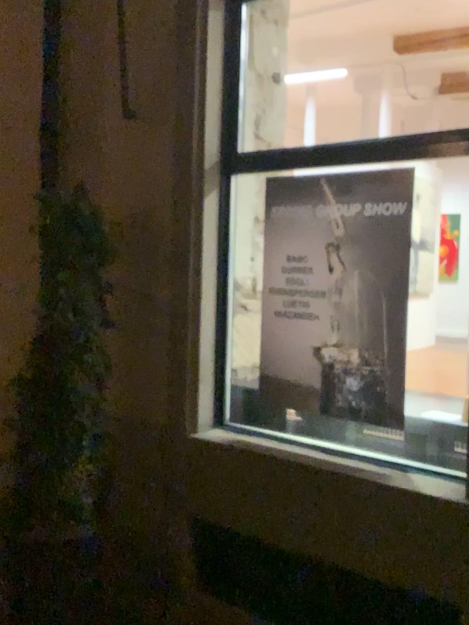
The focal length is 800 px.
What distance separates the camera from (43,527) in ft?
12.8

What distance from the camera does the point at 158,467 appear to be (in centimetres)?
418

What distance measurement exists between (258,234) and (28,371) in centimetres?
141

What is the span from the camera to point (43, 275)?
4099 millimetres

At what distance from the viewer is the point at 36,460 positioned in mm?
3966

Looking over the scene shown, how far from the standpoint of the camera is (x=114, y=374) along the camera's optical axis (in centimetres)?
430

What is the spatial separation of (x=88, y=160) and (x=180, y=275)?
3.28ft

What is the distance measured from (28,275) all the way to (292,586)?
241 centimetres

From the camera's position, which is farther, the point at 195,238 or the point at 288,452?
the point at 195,238

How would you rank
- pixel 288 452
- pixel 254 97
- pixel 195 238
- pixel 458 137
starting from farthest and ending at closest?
pixel 254 97
pixel 195 238
pixel 288 452
pixel 458 137

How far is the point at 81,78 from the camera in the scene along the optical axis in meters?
4.60

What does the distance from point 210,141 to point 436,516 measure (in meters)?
2.05

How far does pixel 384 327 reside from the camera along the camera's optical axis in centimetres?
345

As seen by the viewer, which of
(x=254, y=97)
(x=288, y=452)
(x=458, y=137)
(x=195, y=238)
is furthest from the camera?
(x=254, y=97)

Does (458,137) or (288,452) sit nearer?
(458,137)

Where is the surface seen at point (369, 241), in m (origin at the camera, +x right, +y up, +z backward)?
(0.59, 0.31, -3.46)

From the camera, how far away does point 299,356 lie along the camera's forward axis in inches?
151

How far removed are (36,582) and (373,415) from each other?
1.83m

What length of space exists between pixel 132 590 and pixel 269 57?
2.93 meters

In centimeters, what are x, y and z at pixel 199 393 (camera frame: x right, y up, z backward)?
(-18, -41, -404)

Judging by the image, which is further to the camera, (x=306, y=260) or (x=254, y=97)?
(x=254, y=97)

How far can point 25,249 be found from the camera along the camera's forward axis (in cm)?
491

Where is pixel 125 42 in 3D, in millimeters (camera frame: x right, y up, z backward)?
(-587, 1457, -4272)
